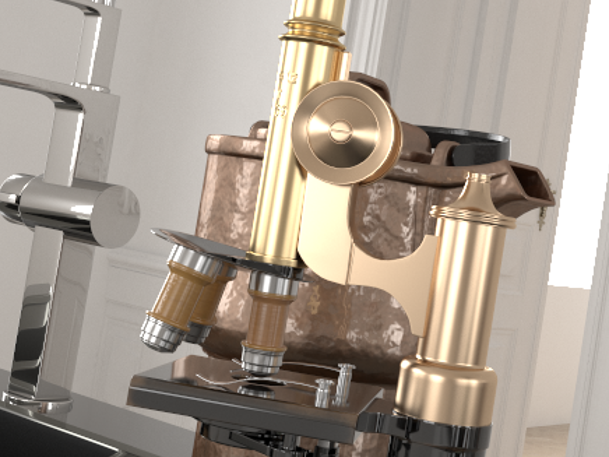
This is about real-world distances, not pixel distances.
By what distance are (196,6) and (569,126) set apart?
4.93 feet

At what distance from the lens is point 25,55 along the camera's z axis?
4.14 metres

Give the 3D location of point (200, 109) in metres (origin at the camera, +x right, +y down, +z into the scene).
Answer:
(-0.36, -0.42, 4.34)

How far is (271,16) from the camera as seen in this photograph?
4167 millimetres

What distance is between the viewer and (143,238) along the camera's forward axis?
176 inches

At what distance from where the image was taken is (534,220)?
15.3ft

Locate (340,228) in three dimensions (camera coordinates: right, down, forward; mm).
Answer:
(14, 0, 493)

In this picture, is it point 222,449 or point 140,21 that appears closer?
point 222,449

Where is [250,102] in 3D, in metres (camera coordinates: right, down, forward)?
(-0.18, -0.43, 4.19)

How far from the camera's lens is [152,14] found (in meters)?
4.52

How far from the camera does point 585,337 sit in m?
3.94

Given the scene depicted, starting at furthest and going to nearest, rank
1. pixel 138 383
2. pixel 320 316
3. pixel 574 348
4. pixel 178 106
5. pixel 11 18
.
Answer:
pixel 574 348
pixel 178 106
pixel 11 18
pixel 320 316
pixel 138 383

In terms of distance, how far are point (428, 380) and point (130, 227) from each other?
1.96ft

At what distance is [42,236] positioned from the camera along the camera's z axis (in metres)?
1.05

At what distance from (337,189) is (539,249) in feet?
14.1

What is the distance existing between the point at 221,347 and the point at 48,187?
0.42m

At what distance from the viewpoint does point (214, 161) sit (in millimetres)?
701

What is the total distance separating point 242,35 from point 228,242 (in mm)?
3637

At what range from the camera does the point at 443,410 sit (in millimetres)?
475

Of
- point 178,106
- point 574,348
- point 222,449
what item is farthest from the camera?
point 574,348

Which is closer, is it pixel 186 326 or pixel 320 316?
pixel 186 326

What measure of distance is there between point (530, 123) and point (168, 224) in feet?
4.50
